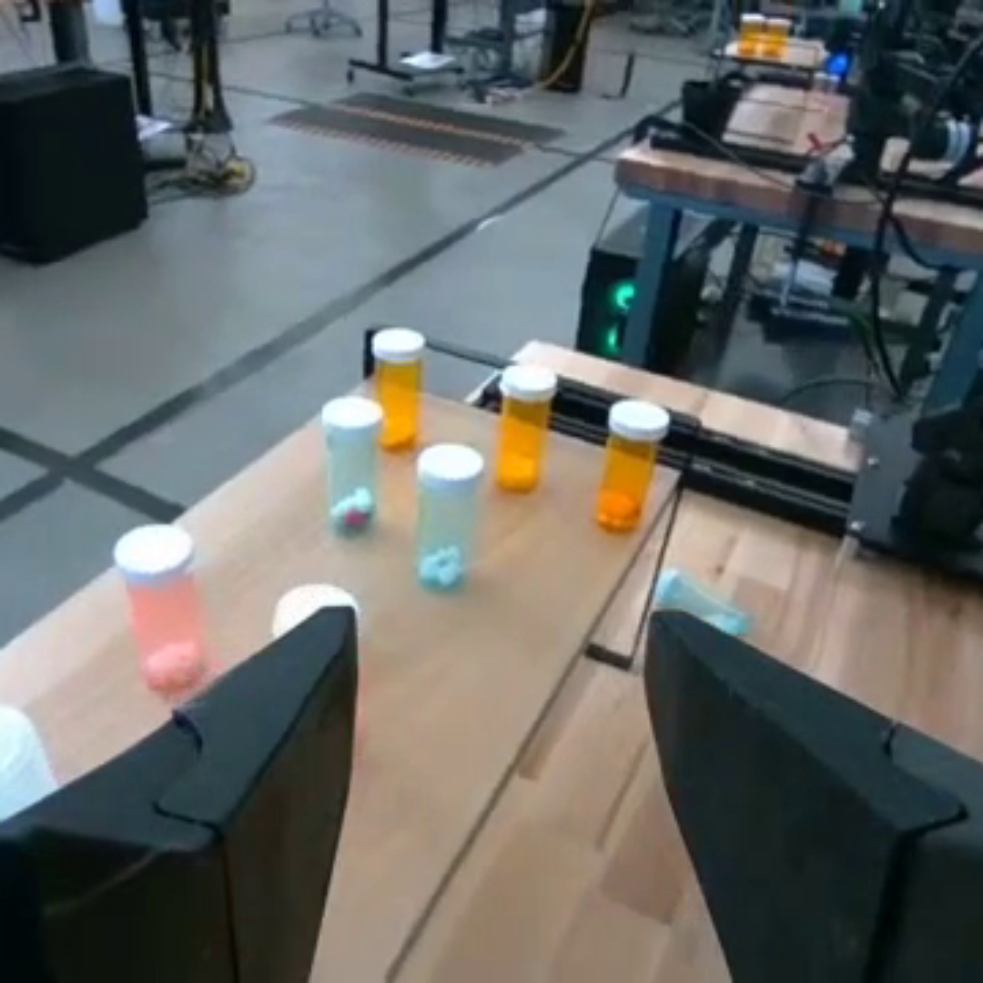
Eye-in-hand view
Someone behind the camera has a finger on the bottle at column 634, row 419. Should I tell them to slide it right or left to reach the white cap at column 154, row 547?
left
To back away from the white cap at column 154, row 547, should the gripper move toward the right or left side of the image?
right
